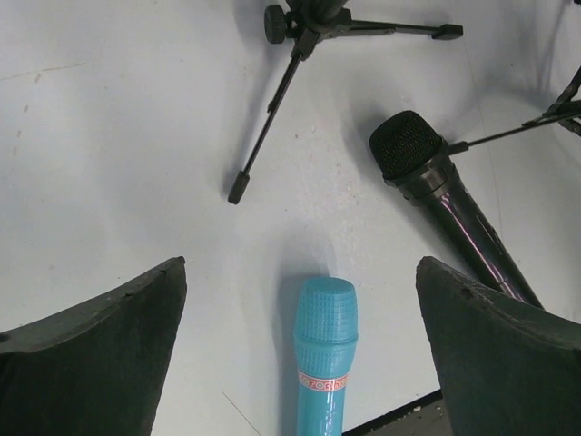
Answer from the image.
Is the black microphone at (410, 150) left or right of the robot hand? right
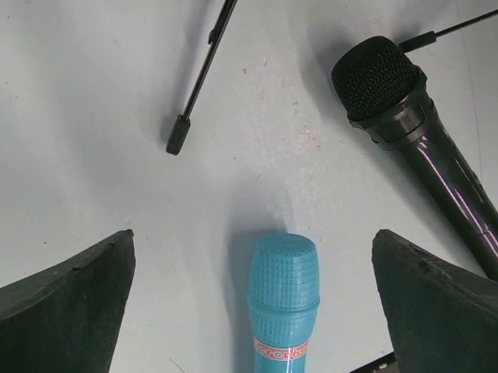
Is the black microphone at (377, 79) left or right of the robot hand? right
